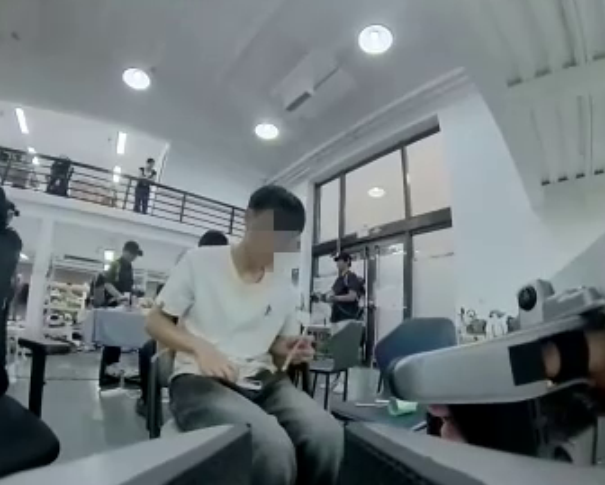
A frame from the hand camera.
From the viewpoint of this photo, the spot at (236, 251) is 0.91 meters away.
From where the picture was taken, the spot at (81, 208) is about 4.43 meters away.
Seen from the camera, of the spot at (458, 64) and the spot at (116, 240) the further one is the spot at (116, 240).
In this image, the depth of the spot at (54, 213) is roughly 4.14 meters.
In the real scene, the spot at (386, 237) and the spot at (81, 208) are separated by 5.92 meters, point to point.
